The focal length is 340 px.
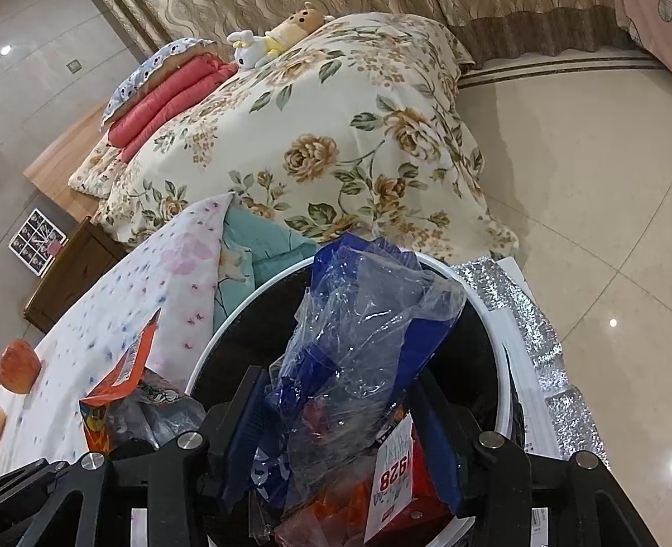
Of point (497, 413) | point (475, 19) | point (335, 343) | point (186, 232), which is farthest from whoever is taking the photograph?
point (475, 19)

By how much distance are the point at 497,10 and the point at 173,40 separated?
1.87 m

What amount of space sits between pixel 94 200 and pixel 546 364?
1.86 metres

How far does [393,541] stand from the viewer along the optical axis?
12.9 centimetres

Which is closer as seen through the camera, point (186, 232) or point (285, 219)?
point (186, 232)

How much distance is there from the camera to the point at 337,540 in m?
0.14

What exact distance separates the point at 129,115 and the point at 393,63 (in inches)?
44.31

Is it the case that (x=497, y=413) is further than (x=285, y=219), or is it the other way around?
(x=285, y=219)

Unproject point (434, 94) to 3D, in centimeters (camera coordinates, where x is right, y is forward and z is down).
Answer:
(22.4, 68.8, -41.0)

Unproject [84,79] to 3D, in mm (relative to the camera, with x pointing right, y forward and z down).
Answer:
(-1562, 1453, -1228)

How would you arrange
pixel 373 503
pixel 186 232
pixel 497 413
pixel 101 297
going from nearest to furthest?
pixel 497 413 → pixel 373 503 → pixel 186 232 → pixel 101 297

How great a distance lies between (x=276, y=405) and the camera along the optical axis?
9.6 cm

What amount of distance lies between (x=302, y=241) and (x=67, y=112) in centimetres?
198.2

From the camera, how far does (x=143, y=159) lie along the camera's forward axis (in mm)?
1074

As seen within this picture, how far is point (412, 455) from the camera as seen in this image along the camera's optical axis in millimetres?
158

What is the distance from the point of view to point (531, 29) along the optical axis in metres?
1.17

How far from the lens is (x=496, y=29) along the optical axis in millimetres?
1248

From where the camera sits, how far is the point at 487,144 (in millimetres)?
972

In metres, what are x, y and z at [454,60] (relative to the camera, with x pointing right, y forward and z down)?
(0.464, 1.112, -0.843)

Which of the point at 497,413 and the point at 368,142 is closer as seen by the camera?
the point at 497,413

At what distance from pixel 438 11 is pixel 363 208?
126.3 centimetres

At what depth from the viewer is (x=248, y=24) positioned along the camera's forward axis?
154.6 centimetres

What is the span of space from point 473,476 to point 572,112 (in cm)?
130.5
